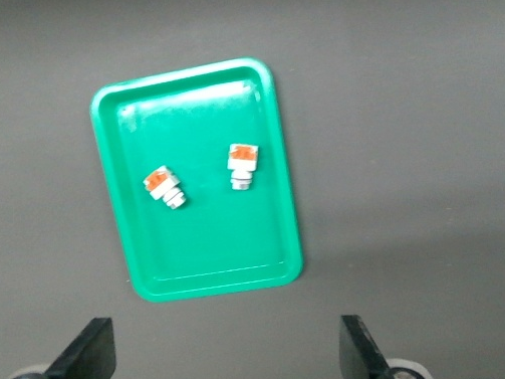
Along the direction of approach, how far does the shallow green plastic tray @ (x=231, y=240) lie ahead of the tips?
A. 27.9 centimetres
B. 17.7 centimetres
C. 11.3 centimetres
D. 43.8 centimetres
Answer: D
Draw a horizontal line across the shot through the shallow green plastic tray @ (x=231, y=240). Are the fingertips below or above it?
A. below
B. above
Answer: A
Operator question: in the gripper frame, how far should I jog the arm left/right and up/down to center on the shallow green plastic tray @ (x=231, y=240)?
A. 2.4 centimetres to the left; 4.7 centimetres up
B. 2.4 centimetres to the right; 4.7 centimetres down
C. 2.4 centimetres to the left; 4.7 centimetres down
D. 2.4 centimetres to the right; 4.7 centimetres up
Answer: C
